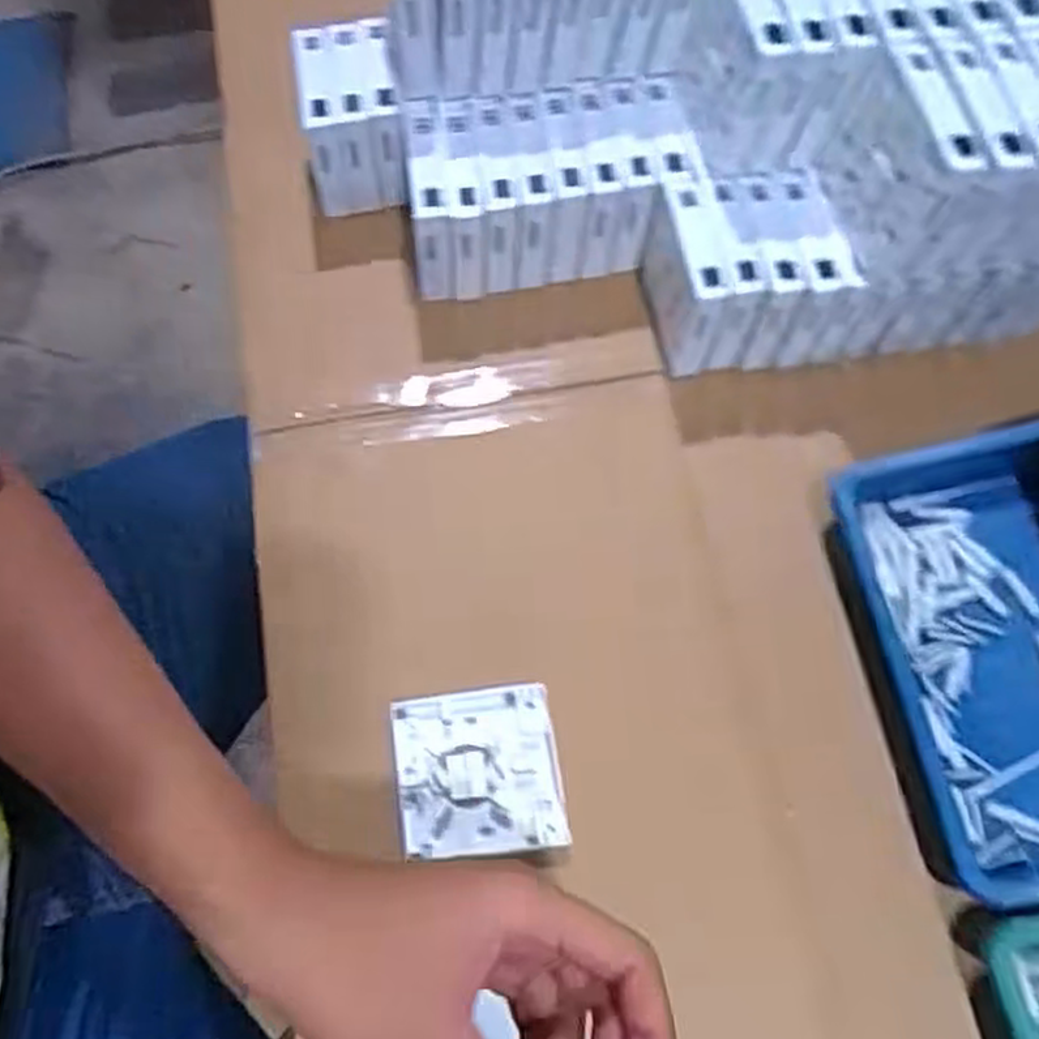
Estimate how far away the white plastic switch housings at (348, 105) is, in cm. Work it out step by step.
Opposite edges: (338, 22), (362, 214)
Physical span ≈ 13.3 cm
Apparent span = sqrt((362 - 338)^2 + (214 - 22)^2) = 193 px
Focal length ≈ 930 px
Distance from the camera = focal length * physical span / apparent span = 930 * 13.3 / 193 = 64.1 cm
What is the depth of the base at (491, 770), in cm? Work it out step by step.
Opposite edges: (468, 691), (489, 857)
Physical span ≈ 9.2 cm
Apparent span = sqrt((489 - 468)^2 + (857 - 691)^2) = 167 px
Distance from the camera = focal length * physical span / apparent span = 930 * 9.2 / 167 = 51.2 cm
